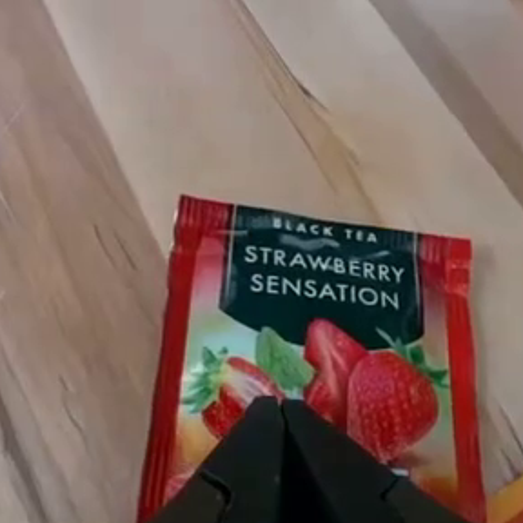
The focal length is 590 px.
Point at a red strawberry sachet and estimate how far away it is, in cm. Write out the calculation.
Location: (316, 305)
Opposite edges: (161, 358), (473, 363)
Apparent size = √((473 − 161)² + (363 − 358)²) = 312 px
Physical size ≈ 6.7 cm
Depth = focal length × physical size / apparent size = 590 × 6.7 / 312 = 12.7 cm
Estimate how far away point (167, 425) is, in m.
0.117
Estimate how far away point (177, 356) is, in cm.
12.2
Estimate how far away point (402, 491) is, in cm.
7.1
